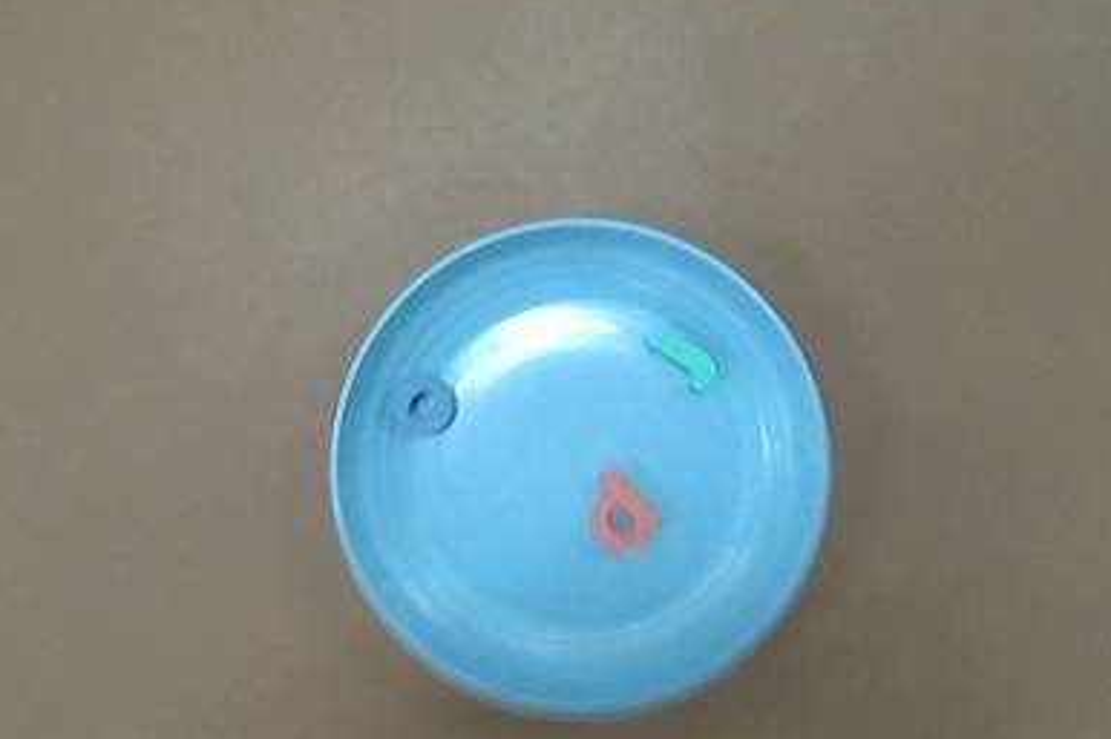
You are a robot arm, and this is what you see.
Teleop here, how wide is the blue plate so I can set the jaws? Reply in plain English.
=> The real width of the blue plate is roughly 198 mm.
